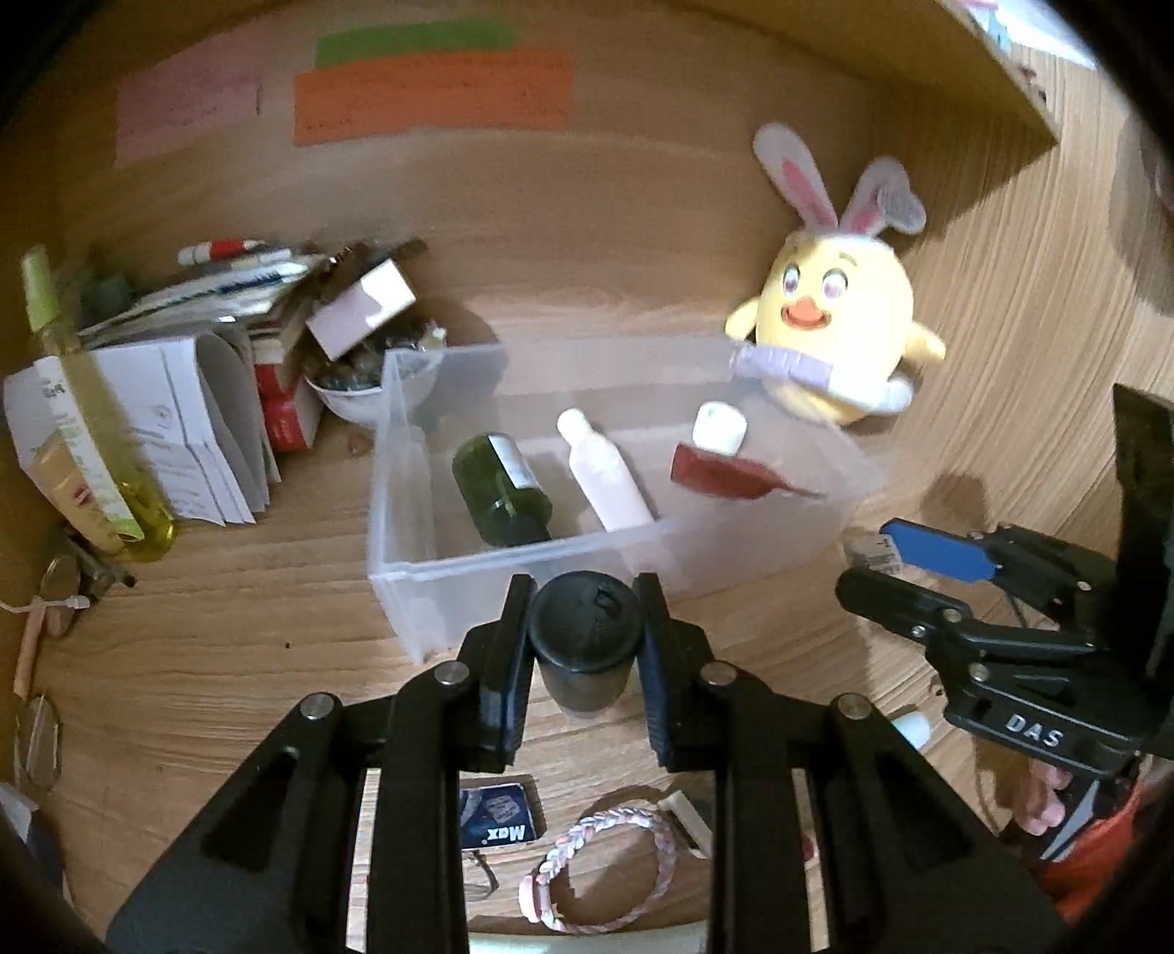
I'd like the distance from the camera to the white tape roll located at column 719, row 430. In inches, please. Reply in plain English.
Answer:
The range from the camera to the white tape roll located at column 719, row 430 is 12.3 inches.
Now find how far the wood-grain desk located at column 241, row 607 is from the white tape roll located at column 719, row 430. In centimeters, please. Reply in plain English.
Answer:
The direct distance between the white tape roll located at column 719, row 430 and the wood-grain desk located at column 241, row 607 works out to 33.2 centimeters.
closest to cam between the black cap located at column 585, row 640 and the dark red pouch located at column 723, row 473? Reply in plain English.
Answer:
Checking the black cap located at column 585, row 640 against the dark red pouch located at column 723, row 473, the one with less depth is the black cap.
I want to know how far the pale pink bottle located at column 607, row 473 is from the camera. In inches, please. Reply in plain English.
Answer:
In camera coordinates, the pale pink bottle located at column 607, row 473 has a depth of 10.9 inches.
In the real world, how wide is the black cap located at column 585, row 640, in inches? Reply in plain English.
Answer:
Edge to edge, the black cap located at column 585, row 640 spans 1.1 inches.
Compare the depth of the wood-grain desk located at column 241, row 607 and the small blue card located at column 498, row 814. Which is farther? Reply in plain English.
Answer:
Comparing the wood-grain desk located at column 241, row 607 with the small blue card located at column 498, row 814, the object at greater depth is the wood-grain desk.
